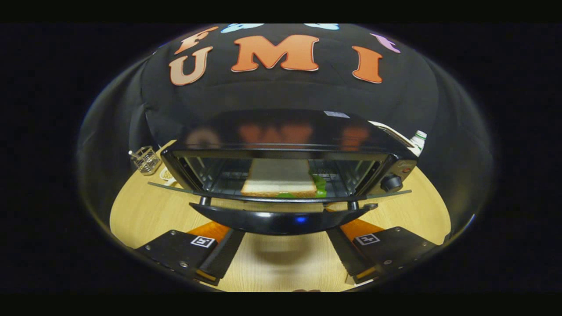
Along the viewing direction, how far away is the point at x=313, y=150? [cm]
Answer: 15.2 cm
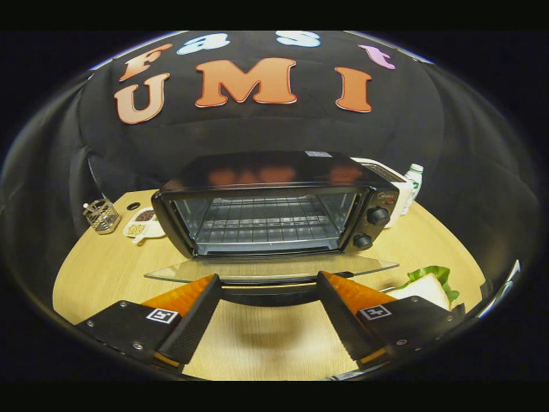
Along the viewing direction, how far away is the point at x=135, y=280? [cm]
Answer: 29.2 cm
